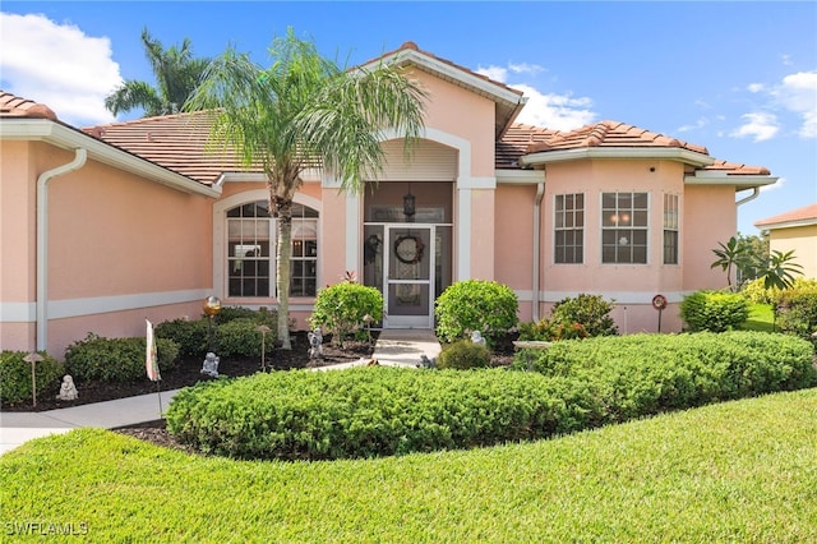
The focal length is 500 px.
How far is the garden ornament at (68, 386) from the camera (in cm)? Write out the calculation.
Opposite edges: (68, 374), (68, 401)
True span ≈ 35.4 cm
Span in pixels = 401 - 374 = 27 px
Distance = focal length · true span / span in pixels = 500 · 35.4 / 27 = 655.6 cm
